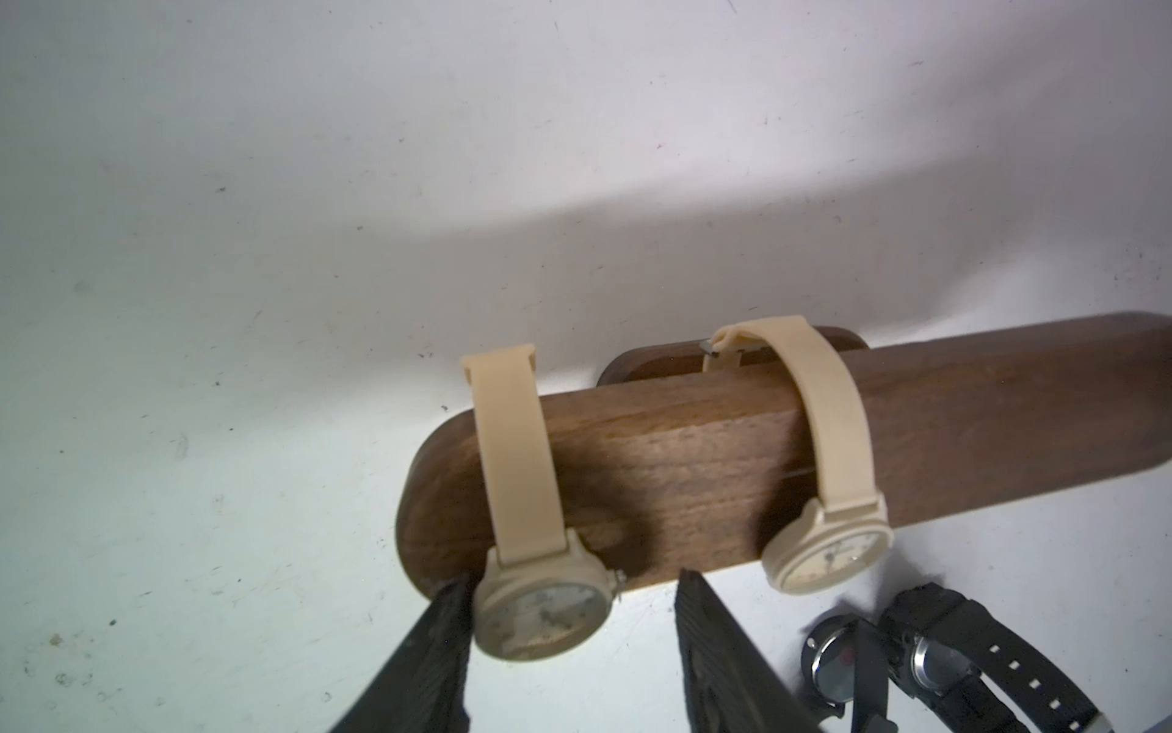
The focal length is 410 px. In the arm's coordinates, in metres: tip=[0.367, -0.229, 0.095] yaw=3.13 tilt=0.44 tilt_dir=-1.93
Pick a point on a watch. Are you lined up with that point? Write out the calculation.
Watch: at (541, 612)
Spot straight below the gripper: (579, 594)
Offset right in the image: about -0.009 m
Offset up in the image: about 0.003 m
Image right, in the arm's axes = (cos(yaw), sin(yaw)) = (cos(3.13), sin(3.13)) = (-1.000, 0.012)
Image up, in the arm's axes = (-sin(yaw), cos(yaw)) = (-0.012, -1.000)
Move = offset right * image right + offset up * image up = -0.009 * (-1.000, 0.012) + 0.003 * (-0.012, -1.000) = (0.009, -0.003) m
Target = tip + move = (0.367, -0.229) + (0.009, -0.003) = (0.376, -0.232) m
Distance to move = sqrt(0.009^2 + (-0.003)^2) = 0.009 m
Lined up (within 0.02 m)? 0.009 < 0.02, so yes
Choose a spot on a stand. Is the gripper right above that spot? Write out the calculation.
Stand: at (684, 469)
Spot straight below the gripper: (579, 594)
Offset right in the image: about 0.025 m
Offset up in the image: about 0.027 m
Image right, in the arm's axes = (cos(yaw), sin(yaw)) = (cos(3.13), sin(3.13)) = (-1.000, 0.012)
Image up, in the arm's axes = (-sin(yaw), cos(yaw)) = (-0.012, -1.000)
Move = offset right * image right + offset up * image up = 0.025 * (-1.000, 0.012) + 0.027 * (-0.012, -1.000) = (-0.025, -0.027) m
Target = tip + move = (0.367, -0.229) + (-0.025, -0.027) = (0.342, -0.256) m
Distance to move = sqrt((-0.025)^2 + (-0.027)^2) = 0.037 m
Lined up (within 0.02 m)? 0.037 >= 0.02, so no
